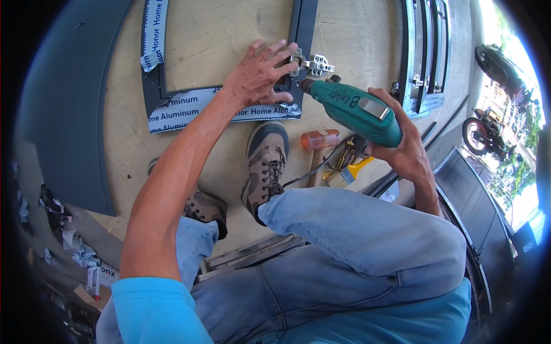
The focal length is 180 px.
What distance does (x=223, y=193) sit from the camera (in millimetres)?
459

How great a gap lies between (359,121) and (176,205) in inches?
9.03

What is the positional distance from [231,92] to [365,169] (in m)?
0.589

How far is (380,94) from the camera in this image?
0.184 m

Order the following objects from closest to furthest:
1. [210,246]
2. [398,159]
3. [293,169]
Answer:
[398,159] < [210,246] < [293,169]

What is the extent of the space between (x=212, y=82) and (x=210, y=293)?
1.310ft

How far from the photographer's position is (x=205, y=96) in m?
0.284

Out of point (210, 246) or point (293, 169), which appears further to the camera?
point (293, 169)

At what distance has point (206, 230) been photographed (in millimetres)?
333

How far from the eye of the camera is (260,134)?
14.25 inches

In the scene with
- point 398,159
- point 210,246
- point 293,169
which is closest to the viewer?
point 398,159

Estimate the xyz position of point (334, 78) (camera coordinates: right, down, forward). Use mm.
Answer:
(84, -144, 241)

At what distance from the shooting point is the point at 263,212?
1.171ft

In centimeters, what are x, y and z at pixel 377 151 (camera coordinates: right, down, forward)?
(13.7, -2.6, 22.4)

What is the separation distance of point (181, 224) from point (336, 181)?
479mm

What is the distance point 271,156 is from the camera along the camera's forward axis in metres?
0.374

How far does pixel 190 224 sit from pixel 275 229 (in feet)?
0.609

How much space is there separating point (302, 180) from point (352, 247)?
1.125 feet

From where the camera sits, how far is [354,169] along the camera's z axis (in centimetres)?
56.7

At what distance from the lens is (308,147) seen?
0.414m

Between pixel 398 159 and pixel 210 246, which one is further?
pixel 210 246

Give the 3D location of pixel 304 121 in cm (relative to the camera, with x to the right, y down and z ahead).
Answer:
(5.7, -11.7, 42.4)
